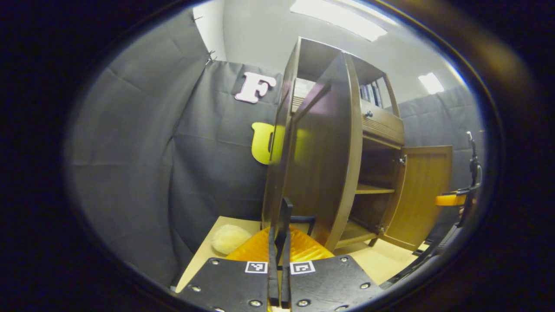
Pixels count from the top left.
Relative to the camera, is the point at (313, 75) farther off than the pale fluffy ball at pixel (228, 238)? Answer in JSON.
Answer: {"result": true}
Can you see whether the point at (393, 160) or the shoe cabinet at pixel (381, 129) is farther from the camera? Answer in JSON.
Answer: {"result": "point at (393, 160)"}
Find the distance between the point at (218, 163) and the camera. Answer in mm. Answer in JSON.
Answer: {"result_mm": 792}
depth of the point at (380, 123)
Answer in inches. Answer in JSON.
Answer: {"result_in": 17.3}
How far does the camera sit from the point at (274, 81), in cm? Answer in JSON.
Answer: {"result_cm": 98.5}
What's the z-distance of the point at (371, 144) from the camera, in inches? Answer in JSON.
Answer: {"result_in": 21.3}
